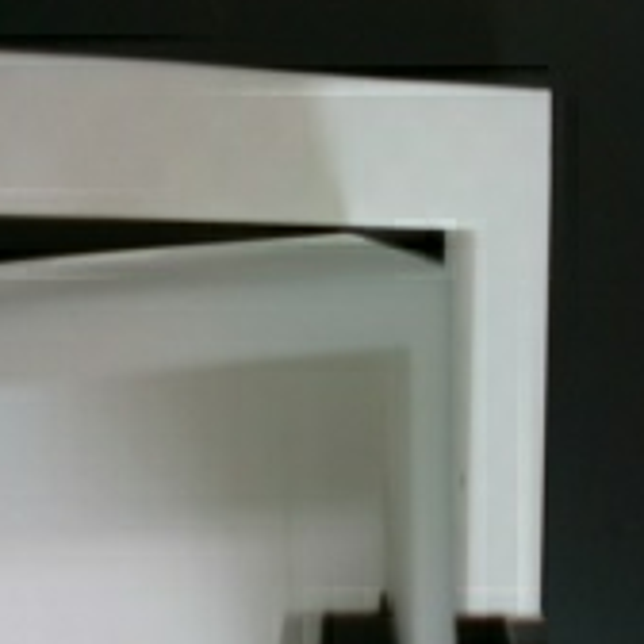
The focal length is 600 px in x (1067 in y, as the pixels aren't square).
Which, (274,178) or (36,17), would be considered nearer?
(274,178)

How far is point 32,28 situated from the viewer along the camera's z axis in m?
0.169

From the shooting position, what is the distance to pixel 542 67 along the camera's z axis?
17.9cm

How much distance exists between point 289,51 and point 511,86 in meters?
0.066

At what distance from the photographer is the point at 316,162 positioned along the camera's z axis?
14.6cm

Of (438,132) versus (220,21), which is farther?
(220,21)

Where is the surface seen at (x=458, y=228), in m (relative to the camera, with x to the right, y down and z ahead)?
(0.035, -0.013, 0.152)

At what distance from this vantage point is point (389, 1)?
0.574 feet

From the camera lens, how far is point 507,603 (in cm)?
15.4

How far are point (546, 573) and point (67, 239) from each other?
0.500 ft

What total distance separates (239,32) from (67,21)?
45 millimetres

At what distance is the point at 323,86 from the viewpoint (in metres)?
0.145

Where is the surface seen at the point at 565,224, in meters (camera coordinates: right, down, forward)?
(0.075, -0.017, 0.182)

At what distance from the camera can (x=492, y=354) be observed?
15.1 centimetres

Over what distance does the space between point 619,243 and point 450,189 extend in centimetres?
7.0

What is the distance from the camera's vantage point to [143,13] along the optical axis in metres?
0.171

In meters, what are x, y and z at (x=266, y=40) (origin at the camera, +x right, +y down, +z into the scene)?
(-0.016, -0.045, 0.173)

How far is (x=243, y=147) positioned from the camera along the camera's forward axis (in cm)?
14.5

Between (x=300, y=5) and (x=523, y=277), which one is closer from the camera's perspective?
(x=523, y=277)

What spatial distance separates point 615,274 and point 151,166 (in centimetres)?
13.7
